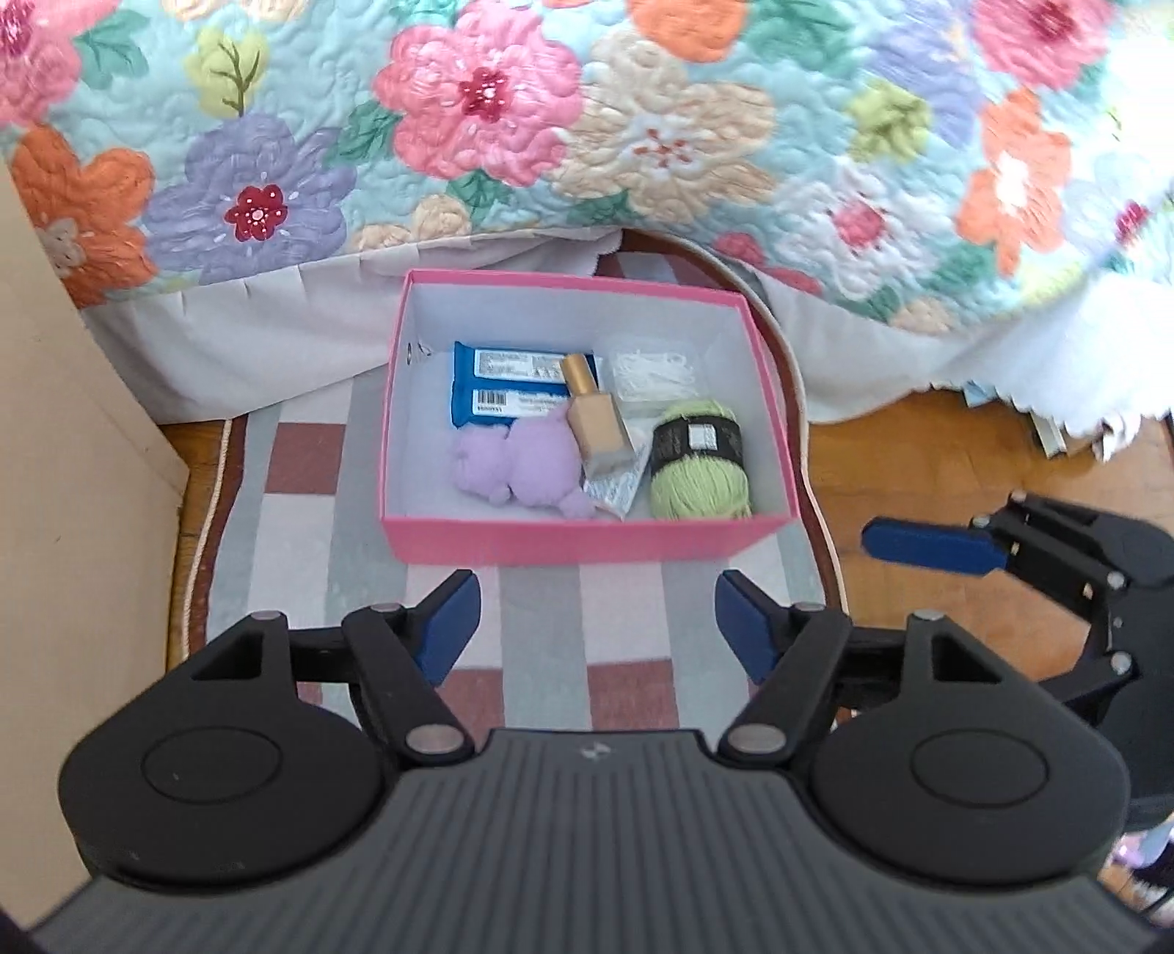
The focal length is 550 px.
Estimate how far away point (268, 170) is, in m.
0.296
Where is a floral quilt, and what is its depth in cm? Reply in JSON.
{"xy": [588, 118], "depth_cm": 31.5}
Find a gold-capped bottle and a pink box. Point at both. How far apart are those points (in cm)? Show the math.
Gold-capped bottle: pixel (595, 419), depth ≈ 43.6 cm
Pink box: pixel (588, 540), depth ≈ 36.2 cm
Gap across the image ≈ 8.4 cm
Depth gap = 43.6 - 36.2 = 7.4 cm
Total distance = √(gap across the image² + depth gap²) = √(8.4² + 7.4²) = 11.2 cm
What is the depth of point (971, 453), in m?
0.610
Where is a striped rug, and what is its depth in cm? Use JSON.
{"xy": [294, 529], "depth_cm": 38.9}
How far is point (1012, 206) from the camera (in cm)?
32.3
